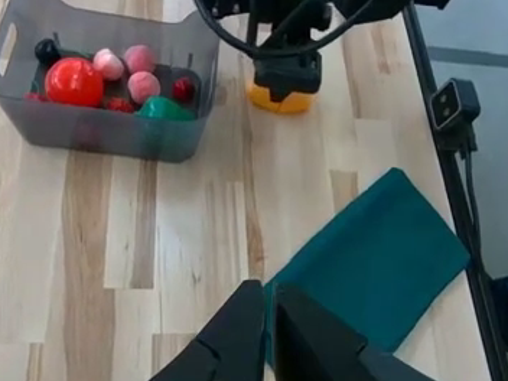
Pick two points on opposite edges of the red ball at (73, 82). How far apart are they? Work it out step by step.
Real size ≈ 5.4 cm
Edges: (45, 82), (103, 82)
Apparent size = 103 - 45 = 58 px
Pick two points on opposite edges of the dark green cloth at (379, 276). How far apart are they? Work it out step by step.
Real size ≈ 12.2 cm
Edges: (327, 226), (420, 316)
Apparent size = sqrt((420 - 327)^2 + (316 - 226)^2) = 129 px
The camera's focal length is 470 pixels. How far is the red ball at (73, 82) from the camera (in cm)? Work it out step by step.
Distance from the camera = focal length * real size / apparent size = 470 * 5.4 / 58 = 43.8 cm
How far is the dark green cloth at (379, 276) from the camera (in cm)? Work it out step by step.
Distance from the camera = focal length * real size / apparent size = 470 * 12.2 / 129 = 44.4 cm
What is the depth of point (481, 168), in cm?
167.0
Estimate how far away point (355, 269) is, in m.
0.450
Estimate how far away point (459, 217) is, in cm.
50.3
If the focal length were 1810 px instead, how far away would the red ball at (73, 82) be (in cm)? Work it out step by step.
Distance from the camera = focal length * real size / apparent size = 1810 * 5.4 / 58 = 168.5 cm
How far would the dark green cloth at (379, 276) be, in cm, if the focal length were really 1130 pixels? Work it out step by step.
Distance from the camera = focal length * real size / apparent size = 1130 * 12.2 / 129 = 106.9 cm
